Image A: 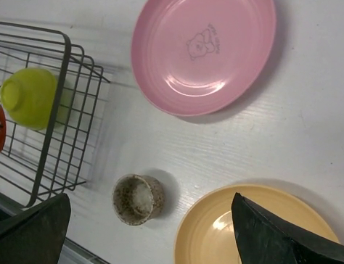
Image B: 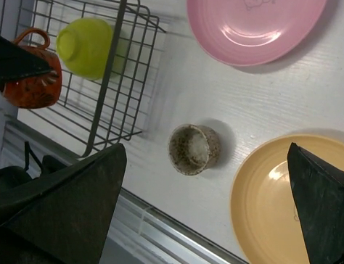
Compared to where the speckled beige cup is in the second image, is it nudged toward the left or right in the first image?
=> left
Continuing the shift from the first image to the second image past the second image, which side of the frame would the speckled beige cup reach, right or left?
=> right
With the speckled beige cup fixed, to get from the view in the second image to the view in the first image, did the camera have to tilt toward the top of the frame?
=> yes
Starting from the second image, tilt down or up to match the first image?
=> up
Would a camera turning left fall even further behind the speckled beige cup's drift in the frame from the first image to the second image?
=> yes
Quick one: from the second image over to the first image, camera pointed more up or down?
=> up
